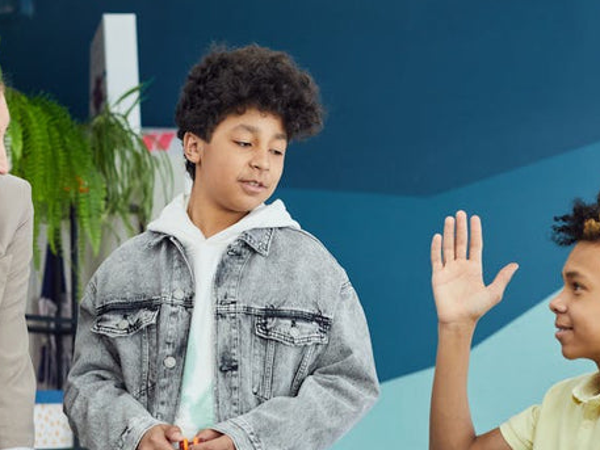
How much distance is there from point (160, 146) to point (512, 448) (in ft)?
8.69

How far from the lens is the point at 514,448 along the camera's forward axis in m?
2.39

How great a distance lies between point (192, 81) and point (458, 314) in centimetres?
62

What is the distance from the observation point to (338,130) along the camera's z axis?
5.15 meters

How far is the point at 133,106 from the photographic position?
15.4 ft

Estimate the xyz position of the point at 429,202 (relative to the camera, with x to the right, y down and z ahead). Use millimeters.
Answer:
(469, -81, 4965)

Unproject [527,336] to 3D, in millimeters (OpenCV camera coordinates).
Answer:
(783, 385, 4751)

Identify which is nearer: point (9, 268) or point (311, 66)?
point (9, 268)

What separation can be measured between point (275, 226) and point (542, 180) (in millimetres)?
2628

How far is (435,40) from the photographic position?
502 cm

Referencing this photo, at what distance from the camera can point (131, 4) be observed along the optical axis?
5.56 meters

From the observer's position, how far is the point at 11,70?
5.81 m

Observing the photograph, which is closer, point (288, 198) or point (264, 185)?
point (264, 185)

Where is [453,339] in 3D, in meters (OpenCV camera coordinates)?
(0.26, 0.20, 2.36)

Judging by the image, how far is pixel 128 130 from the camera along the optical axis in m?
4.65

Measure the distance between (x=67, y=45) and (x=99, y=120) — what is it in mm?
1217

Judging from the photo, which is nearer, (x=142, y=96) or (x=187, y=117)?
(x=187, y=117)

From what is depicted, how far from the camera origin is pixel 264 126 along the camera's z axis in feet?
7.64

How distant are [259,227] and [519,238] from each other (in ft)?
8.60

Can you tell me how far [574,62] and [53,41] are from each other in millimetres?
2213

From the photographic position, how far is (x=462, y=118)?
195 inches
